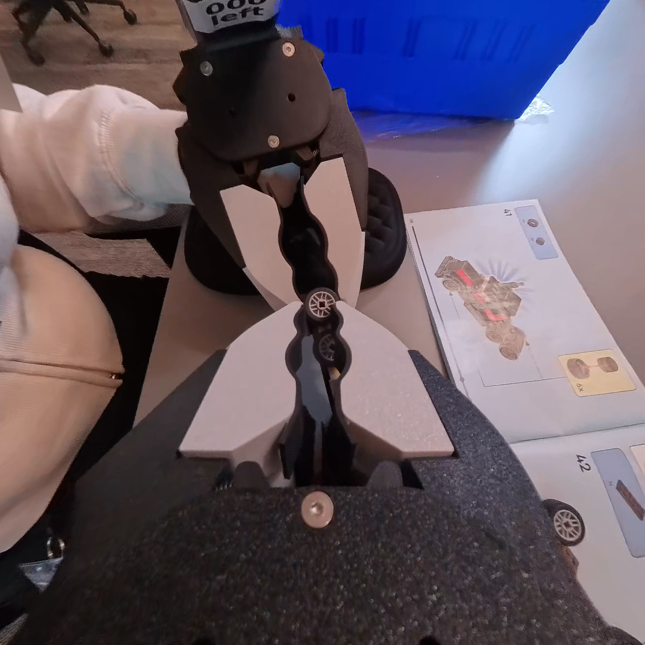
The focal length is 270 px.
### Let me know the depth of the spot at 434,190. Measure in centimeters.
25.9cm

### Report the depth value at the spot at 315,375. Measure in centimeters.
19.6cm

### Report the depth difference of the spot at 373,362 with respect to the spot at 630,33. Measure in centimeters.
-26.3cm

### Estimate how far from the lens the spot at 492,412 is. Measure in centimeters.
18.3cm

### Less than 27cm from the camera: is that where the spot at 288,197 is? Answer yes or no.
yes

